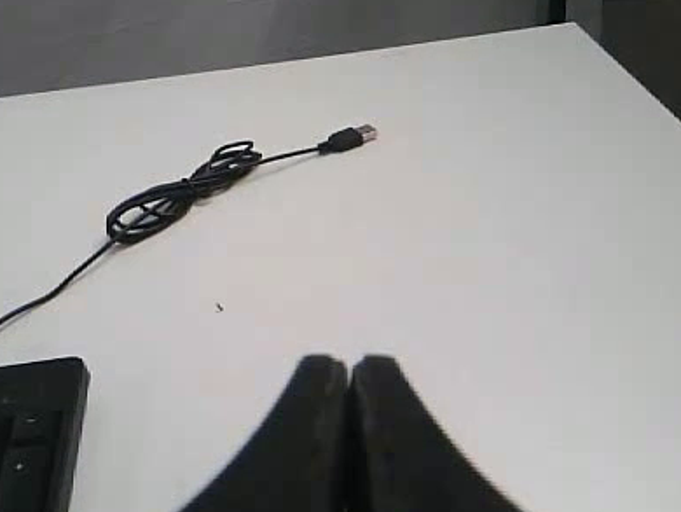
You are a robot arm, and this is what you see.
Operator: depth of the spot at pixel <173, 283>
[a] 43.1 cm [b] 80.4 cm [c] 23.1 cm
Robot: a
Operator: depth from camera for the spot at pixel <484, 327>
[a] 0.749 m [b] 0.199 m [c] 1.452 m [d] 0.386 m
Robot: d
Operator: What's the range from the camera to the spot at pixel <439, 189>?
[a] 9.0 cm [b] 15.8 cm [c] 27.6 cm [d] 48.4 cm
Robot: d
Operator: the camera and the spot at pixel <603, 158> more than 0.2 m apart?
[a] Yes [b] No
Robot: a
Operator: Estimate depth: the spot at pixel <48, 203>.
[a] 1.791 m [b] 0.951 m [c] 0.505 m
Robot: c
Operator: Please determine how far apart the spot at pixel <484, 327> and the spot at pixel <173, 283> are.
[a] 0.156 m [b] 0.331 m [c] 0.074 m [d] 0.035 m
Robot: a
